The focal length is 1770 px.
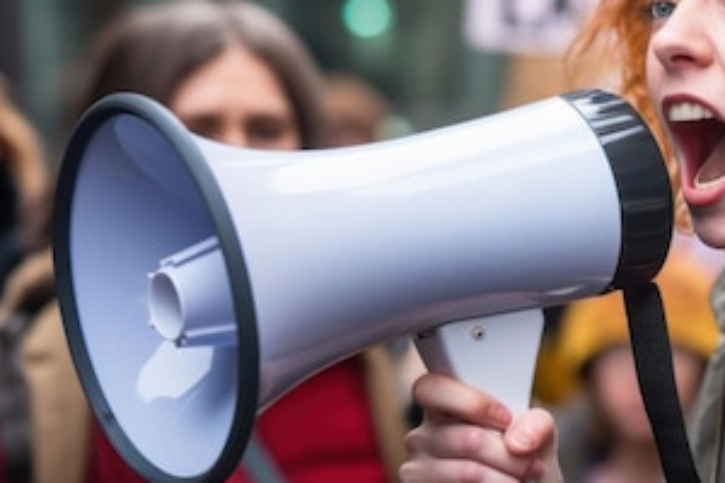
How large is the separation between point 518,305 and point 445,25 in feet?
39.8

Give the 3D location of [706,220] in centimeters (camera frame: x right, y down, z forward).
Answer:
(33, -2, 166)

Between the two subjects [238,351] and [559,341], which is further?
[559,341]

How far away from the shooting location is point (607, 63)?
2.07m

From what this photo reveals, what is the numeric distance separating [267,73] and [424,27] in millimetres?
10605

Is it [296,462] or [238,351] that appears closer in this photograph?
[238,351]

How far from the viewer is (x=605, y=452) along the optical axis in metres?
3.80

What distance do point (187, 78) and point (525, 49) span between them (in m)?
3.25

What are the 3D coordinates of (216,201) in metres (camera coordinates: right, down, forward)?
(-0.12, -0.03, 1.47)

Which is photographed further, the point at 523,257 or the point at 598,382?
the point at 598,382

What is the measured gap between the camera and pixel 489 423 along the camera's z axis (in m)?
1.62

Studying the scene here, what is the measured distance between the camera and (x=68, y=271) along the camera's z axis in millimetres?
1747

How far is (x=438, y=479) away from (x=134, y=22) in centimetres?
138

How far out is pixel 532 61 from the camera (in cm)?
588

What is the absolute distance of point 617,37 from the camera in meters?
2.00

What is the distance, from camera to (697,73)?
1.64 m

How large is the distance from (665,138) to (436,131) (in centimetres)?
39

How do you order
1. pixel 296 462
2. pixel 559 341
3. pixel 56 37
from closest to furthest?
pixel 296 462 < pixel 559 341 < pixel 56 37

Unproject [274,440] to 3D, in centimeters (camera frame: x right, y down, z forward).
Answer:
(-13, 29, 260)

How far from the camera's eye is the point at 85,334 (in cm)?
174

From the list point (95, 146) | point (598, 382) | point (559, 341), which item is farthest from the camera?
point (559, 341)

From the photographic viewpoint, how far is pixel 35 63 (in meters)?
8.41

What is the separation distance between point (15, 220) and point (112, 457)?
1420 mm
